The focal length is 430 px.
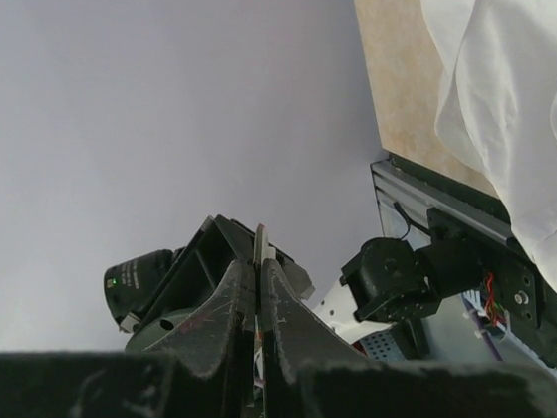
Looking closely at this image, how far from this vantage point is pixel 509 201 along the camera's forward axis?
0.967 feet

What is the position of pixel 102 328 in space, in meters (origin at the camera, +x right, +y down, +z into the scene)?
(-0.321, 0.217, 0.776)

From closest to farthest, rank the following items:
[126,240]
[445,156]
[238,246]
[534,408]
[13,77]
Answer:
[534,408]
[238,246]
[445,156]
[13,77]
[126,240]

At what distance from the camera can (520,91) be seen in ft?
1.014

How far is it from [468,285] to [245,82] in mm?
445

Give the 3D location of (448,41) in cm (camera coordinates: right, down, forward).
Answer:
(14.9, -14.7, 37.7)

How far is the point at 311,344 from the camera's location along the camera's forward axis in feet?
0.251

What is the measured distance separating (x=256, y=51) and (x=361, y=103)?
19.8 centimetres

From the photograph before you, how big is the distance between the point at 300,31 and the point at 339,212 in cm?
32.0

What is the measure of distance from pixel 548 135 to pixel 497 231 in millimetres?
185

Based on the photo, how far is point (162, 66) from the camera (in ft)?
2.170

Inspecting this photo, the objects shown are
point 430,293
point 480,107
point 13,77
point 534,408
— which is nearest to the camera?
point 534,408

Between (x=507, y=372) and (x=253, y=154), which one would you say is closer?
(x=507, y=372)

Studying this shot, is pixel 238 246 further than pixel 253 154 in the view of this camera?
No

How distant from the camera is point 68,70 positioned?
0.638 m

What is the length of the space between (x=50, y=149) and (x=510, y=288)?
2.164 feet

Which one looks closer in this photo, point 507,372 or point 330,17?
point 507,372

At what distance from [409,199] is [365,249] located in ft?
0.663

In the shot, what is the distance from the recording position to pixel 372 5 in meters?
0.572

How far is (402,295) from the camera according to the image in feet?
1.449

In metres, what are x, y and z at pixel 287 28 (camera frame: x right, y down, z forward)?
(0.014, -0.285, 0.677)

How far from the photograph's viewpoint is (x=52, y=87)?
64.0 cm

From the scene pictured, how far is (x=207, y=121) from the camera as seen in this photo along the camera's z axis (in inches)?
27.52
